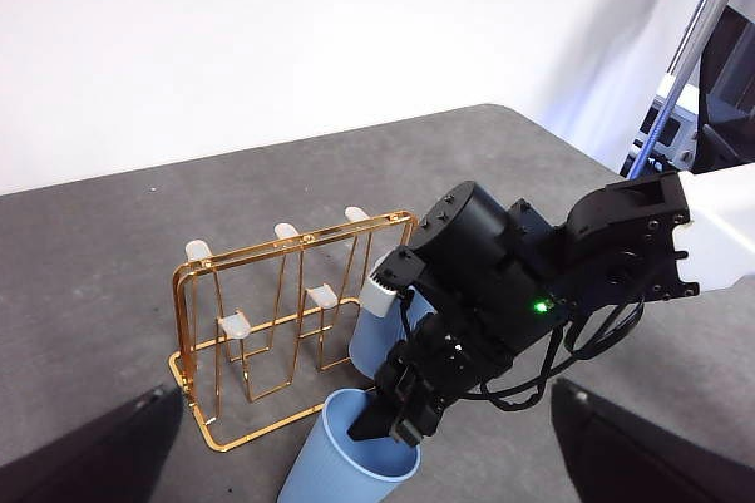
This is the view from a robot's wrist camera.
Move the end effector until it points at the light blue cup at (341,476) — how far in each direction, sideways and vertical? Left 0.016 m, then down 0.185 m.
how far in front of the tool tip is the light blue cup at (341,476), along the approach About 0.212 m.
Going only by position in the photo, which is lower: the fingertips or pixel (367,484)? Pixel (367,484).
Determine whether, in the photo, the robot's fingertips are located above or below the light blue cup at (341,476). Above.
